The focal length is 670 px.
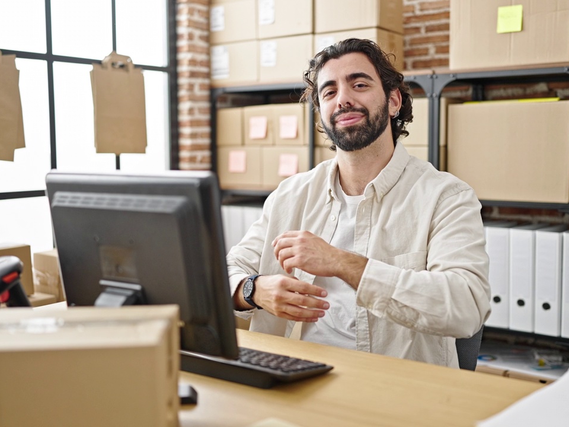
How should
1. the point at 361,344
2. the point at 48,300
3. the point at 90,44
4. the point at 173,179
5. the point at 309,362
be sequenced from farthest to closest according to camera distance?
the point at 90,44, the point at 48,300, the point at 361,344, the point at 309,362, the point at 173,179

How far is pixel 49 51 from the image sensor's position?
2939 millimetres

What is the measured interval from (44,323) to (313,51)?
254 cm

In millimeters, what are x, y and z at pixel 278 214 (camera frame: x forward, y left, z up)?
(1884, 16, -4)

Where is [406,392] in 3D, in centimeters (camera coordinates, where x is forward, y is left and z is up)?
(110, -20, -30)

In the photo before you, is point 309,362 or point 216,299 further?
point 309,362

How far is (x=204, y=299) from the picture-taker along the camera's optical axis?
985 millimetres

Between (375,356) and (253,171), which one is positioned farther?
(253,171)

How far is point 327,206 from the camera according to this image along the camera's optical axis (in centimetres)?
184

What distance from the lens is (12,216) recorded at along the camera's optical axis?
2.87 m

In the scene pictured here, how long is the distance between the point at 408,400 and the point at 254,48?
8.50ft

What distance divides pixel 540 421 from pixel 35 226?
8.36 ft

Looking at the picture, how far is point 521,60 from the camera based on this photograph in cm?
264

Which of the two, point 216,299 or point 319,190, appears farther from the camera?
point 319,190

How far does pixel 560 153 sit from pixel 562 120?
13cm

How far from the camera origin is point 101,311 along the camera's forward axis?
34.2 inches

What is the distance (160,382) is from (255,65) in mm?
2763

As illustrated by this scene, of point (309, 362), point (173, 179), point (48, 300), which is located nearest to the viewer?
point (173, 179)

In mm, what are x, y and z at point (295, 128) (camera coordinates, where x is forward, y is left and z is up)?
(3252, -54, 411)

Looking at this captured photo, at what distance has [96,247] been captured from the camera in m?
1.07

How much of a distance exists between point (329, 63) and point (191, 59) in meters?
1.69

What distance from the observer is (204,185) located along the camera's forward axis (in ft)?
3.06

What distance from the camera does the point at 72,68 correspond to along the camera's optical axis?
306 centimetres
